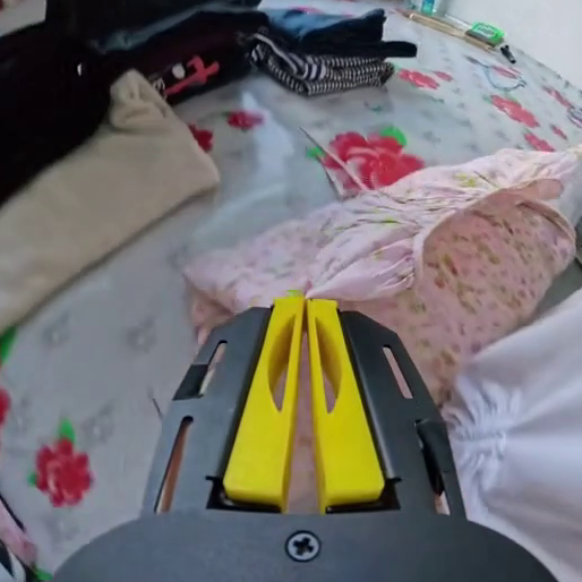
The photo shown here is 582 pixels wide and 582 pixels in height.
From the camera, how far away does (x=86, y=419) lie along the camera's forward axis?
303mm

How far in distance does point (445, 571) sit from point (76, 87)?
0.681 meters

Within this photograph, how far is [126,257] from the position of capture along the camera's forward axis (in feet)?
1.339

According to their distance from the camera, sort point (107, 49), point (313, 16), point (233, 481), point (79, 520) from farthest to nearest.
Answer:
point (313, 16)
point (107, 49)
point (79, 520)
point (233, 481)

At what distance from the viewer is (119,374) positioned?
1.092 feet

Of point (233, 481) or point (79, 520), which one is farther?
point (79, 520)

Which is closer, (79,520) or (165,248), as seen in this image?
(79,520)

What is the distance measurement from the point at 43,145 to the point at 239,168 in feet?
1.125

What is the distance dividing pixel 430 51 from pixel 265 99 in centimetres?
82.5

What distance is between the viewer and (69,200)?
40.8 cm

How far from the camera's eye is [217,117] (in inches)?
22.77

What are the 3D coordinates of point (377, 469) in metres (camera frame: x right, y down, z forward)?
(0.019, 0.040, 0.063)

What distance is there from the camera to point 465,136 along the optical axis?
2.046ft

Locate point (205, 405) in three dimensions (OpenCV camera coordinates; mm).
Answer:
(-22, 29, 78)

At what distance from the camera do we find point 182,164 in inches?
17.51

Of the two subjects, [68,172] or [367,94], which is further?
[367,94]

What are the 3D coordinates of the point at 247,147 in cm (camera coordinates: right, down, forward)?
(-7.9, -25.3, 53.2)

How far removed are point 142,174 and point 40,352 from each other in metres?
0.289

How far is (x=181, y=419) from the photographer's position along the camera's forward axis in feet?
0.244

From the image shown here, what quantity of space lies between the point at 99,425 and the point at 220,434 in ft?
1.070

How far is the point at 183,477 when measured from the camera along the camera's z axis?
0.200 feet

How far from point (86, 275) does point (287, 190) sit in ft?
1.045

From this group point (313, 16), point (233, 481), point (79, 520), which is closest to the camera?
point (233, 481)
